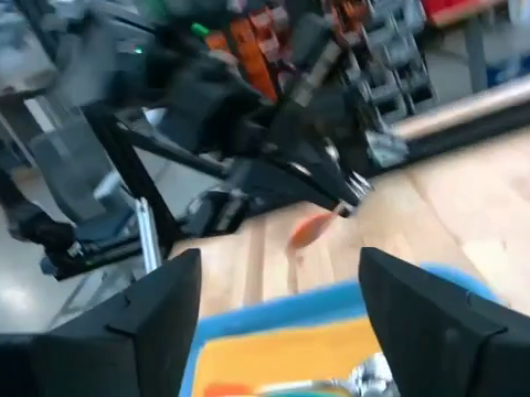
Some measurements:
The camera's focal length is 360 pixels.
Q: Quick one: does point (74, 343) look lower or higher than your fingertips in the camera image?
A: Lower.
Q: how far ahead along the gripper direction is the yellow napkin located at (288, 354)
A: 0.179 metres.
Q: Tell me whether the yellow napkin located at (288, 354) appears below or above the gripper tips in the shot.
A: Below.
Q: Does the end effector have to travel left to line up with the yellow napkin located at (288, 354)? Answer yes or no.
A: no
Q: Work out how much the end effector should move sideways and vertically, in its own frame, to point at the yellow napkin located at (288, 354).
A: 0.033 metres right, 0.210 metres down.
